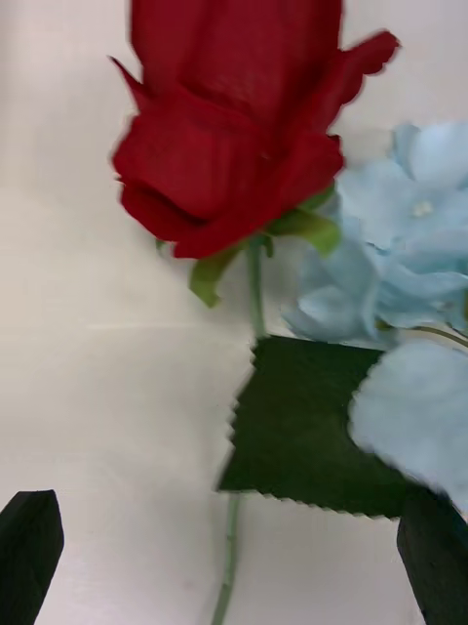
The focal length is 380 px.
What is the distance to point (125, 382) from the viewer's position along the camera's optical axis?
17.3 centimetres

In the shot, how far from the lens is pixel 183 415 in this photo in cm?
17.8

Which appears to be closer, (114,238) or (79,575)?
(114,238)

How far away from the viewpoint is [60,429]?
0.579 feet

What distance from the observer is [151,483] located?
184mm

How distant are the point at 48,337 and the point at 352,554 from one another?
18.7cm

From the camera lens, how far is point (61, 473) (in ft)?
0.59

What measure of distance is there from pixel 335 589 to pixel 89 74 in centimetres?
27.1

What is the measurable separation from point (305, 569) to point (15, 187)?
0.23 meters

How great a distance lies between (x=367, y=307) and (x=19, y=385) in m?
0.15

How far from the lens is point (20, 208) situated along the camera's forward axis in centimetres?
15.6

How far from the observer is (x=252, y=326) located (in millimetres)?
170

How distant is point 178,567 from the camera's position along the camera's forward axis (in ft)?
0.64

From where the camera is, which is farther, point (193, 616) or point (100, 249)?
point (193, 616)

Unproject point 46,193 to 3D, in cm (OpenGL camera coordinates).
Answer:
(-7.6, 4.9, -15.6)

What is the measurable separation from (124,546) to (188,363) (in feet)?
0.34

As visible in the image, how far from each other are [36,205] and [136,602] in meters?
0.20

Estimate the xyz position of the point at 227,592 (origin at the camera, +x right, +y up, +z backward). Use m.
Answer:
(-0.002, -0.147, -0.199)

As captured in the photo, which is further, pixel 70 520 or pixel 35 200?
pixel 70 520

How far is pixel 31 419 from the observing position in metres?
0.17

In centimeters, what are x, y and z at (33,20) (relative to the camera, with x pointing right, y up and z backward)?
(-7.5, 11.0, -14.3)
